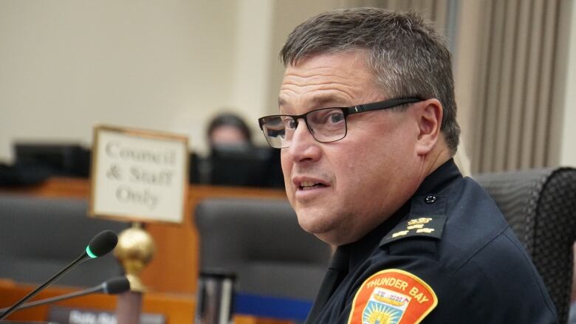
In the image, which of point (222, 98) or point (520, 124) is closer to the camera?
point (520, 124)

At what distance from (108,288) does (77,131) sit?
9798 millimetres

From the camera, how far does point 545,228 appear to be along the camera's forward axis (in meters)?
3.14

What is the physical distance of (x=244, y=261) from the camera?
575cm

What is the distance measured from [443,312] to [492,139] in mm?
2036

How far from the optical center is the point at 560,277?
3.17m

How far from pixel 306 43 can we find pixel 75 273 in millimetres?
3059

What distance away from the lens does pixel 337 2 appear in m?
4.92

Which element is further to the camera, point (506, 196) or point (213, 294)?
point (213, 294)

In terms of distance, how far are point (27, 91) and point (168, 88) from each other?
4.26 feet

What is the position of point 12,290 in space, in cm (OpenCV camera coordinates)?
(-76, 36, 495)

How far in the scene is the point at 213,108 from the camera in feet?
45.1

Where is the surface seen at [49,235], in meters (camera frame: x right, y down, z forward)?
(-0.79, 0.24, 5.92)

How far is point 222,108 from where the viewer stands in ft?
45.2

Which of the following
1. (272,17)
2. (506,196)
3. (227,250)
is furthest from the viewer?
(272,17)

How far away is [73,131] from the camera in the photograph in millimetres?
12672

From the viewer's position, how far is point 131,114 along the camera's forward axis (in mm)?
13047

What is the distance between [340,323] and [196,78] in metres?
11.2

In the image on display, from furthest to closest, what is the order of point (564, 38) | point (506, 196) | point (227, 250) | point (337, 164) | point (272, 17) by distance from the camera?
point (272, 17) > point (227, 250) > point (564, 38) > point (506, 196) > point (337, 164)

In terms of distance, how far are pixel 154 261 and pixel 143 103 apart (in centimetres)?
645

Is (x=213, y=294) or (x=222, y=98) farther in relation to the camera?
(x=222, y=98)

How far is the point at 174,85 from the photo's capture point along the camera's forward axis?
1336cm

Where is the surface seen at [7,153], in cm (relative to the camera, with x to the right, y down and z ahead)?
(-193, -6, 1227)
